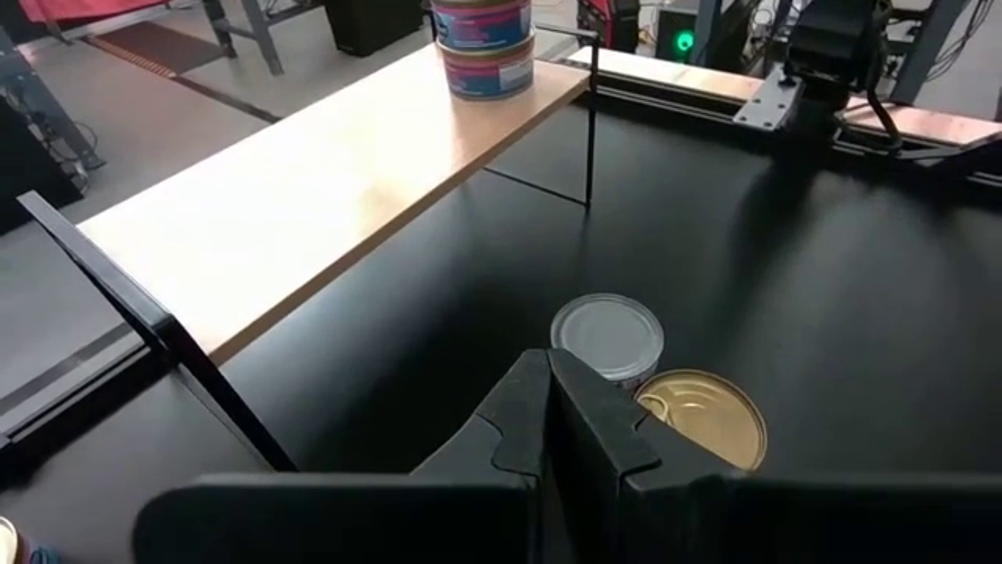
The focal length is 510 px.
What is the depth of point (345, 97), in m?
0.476
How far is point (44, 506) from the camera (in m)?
0.373
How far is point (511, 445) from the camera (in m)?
0.065
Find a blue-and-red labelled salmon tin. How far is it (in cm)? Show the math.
Pixel: (478, 24)
Opposite edges: (436, 25), (531, 25)
Size in the image = 531 - 436 = 95 px
True size ≈ 7.8 cm
Distance = focal length · true size / size in the image = 510 · 7.8 / 95 = 41.9 cm
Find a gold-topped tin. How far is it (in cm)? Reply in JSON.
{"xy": [691, 398], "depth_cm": 35.1}
